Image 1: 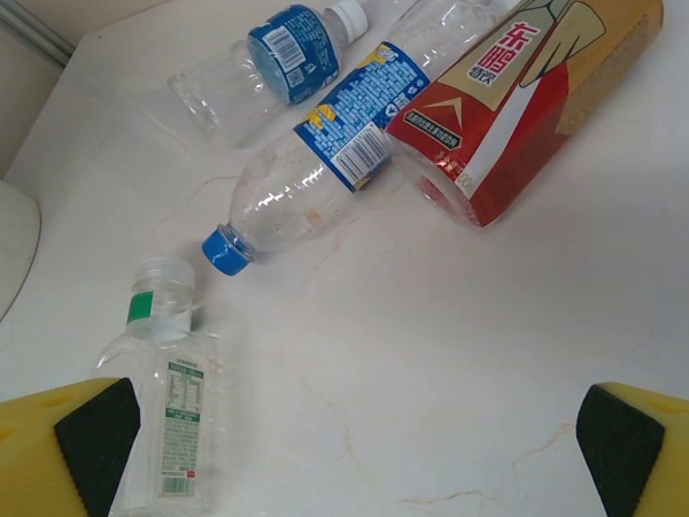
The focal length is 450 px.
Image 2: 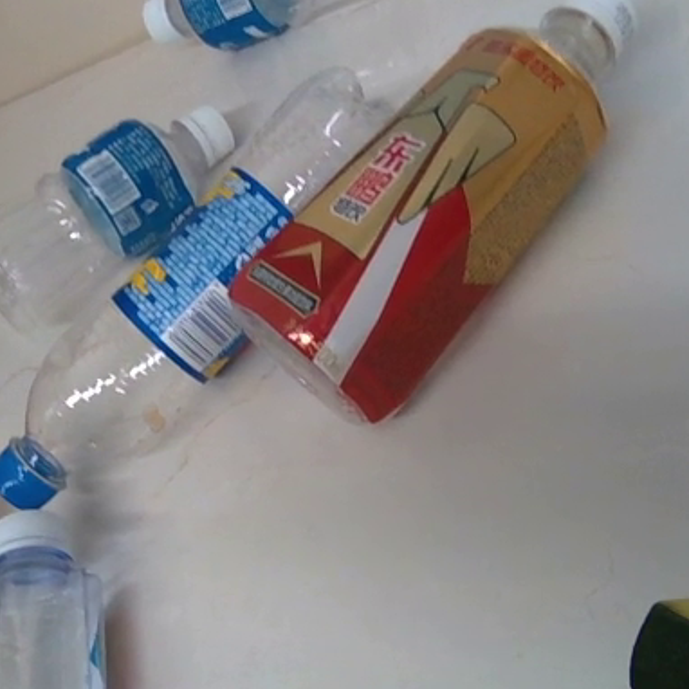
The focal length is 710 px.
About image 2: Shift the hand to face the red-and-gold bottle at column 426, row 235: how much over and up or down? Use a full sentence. Aiming the tool tip at the red-and-gold bottle at column 426, row 235 without moving forward requires 4.5 centimetres right and 1.1 centimetres up.
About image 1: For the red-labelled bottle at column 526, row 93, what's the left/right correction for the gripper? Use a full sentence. The TCP must translate sideways to align with the red-labelled bottle at column 526, row 93, by 7.7 centimetres right.
